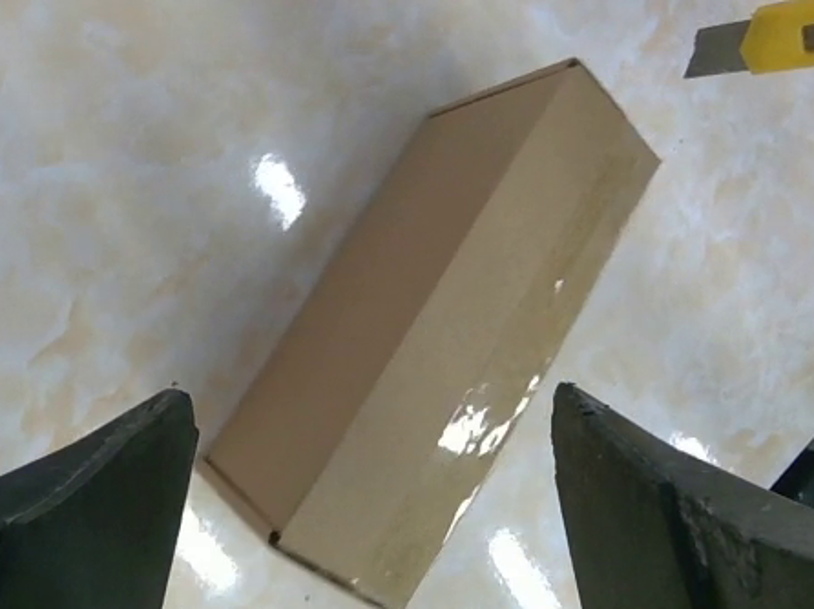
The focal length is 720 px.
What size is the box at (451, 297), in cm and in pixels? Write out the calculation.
Real size ≈ 17.8 cm
Edges: (290, 555), (590, 75)
Size in the image = √((590 − 290)² + (555 − 75)²) = 566 px
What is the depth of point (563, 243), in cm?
23.3
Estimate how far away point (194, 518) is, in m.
0.280
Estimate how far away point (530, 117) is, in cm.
23.1
